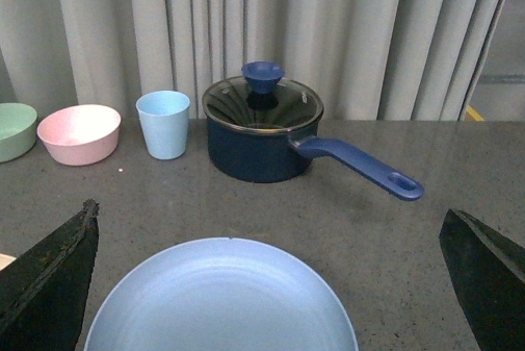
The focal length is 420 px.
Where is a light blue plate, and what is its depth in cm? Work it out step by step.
Location: (220, 311)
Edges: (102, 305), (341, 305)
Size in the image = 341 − 102 = 239 px
Physical size ≈ 21.1 cm
Depth = focal length × physical size / size in the image = 420 × 21.1 / 239 = 37.1 cm
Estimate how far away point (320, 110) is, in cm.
57.6
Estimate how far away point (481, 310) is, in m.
0.086
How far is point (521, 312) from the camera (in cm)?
7.6
